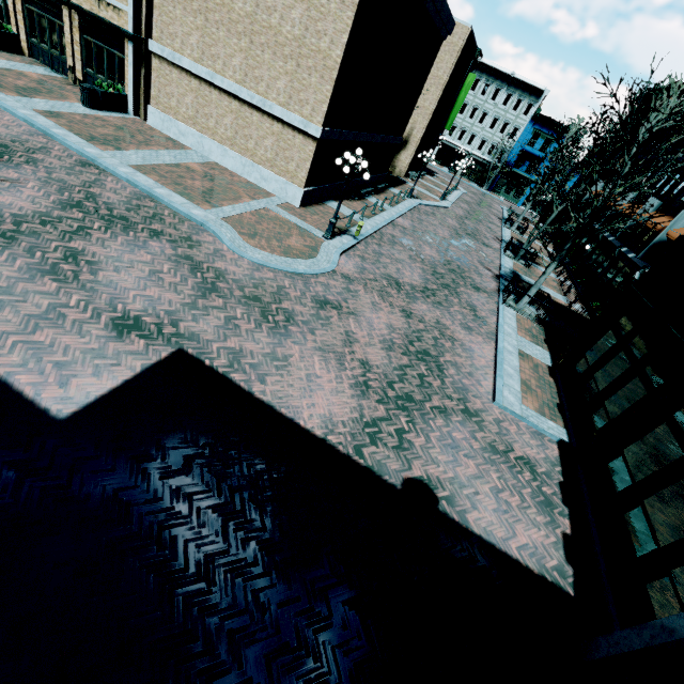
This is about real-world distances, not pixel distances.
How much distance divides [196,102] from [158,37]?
9.50 ft

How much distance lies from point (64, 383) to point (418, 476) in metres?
6.98

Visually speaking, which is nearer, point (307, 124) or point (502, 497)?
point (502, 497)

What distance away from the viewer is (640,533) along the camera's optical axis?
6945 millimetres

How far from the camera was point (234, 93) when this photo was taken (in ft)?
50.1

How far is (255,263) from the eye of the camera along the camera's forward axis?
37.6 feet

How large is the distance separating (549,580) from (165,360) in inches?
346

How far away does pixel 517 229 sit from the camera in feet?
115

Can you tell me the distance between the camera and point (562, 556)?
714cm

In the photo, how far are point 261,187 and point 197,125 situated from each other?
4357 millimetres

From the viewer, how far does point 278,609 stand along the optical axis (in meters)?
4.73

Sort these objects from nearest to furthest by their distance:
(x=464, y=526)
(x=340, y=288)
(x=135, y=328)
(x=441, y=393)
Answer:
1. (x=464, y=526)
2. (x=135, y=328)
3. (x=441, y=393)
4. (x=340, y=288)

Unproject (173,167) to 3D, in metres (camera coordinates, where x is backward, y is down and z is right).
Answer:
(-14.70, -7.51, -7.23)

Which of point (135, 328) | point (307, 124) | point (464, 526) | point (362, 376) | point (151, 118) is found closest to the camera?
point (464, 526)

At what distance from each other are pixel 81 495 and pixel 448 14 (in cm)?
2811

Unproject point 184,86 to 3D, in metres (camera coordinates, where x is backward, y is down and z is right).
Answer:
(-16.11, -12.06, -7.43)

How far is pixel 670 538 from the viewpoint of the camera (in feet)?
20.7

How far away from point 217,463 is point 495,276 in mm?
19481

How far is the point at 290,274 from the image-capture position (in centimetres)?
1174

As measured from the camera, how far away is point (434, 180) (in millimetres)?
40438

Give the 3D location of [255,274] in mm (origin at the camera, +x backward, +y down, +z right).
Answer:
(-10945, -2172, -2753)

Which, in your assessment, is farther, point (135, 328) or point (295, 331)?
point (295, 331)

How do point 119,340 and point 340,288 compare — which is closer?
point 119,340
